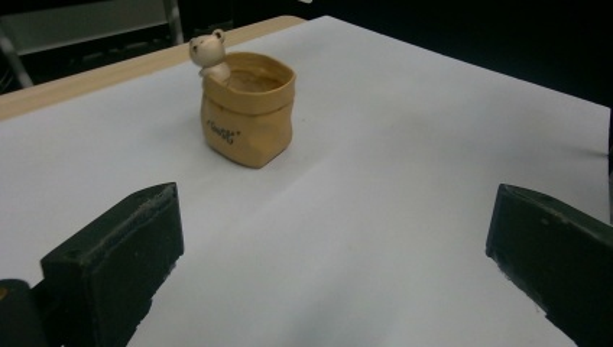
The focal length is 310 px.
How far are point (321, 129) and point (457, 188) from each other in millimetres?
148

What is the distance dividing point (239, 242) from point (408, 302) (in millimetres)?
123

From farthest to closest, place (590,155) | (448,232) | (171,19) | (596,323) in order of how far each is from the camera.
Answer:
(171,19) > (590,155) > (448,232) > (596,323)

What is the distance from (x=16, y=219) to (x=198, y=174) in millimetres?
128

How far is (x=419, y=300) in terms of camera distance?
20.8 centimetres

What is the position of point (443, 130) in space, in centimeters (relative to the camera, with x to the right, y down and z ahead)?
(16.2, -4.9, 36.5)

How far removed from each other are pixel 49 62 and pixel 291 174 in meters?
1.714

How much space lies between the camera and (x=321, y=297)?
0.663 ft

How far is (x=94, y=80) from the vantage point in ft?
1.346

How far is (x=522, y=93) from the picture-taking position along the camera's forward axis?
462 mm

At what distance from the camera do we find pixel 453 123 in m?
0.379

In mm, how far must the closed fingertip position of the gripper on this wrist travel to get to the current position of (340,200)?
157

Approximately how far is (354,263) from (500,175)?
0.647ft

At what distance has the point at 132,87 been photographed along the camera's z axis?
36.6cm

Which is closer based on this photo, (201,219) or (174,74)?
(201,219)

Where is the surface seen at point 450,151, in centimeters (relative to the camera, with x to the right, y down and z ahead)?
(15.7, -2.3, 33.6)

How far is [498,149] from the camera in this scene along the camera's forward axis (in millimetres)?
349

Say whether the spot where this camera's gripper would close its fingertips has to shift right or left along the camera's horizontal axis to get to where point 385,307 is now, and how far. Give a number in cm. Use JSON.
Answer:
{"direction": "right", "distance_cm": 4.1}

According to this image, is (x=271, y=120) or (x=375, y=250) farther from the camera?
(x=271, y=120)

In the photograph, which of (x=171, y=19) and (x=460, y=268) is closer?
(x=460, y=268)

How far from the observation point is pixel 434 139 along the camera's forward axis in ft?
1.149

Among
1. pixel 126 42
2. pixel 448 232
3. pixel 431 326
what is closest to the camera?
pixel 431 326

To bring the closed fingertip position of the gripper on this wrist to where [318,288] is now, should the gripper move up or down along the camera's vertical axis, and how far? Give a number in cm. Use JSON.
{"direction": "down", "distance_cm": 7.0}

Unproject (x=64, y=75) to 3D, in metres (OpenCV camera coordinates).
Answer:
(-1.248, -0.503, 1.608)

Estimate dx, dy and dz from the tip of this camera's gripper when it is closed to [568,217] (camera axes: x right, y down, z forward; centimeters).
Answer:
(4.5, 0.3, -4.6)

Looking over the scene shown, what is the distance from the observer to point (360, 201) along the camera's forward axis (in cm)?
26.8

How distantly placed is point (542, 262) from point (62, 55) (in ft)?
6.286
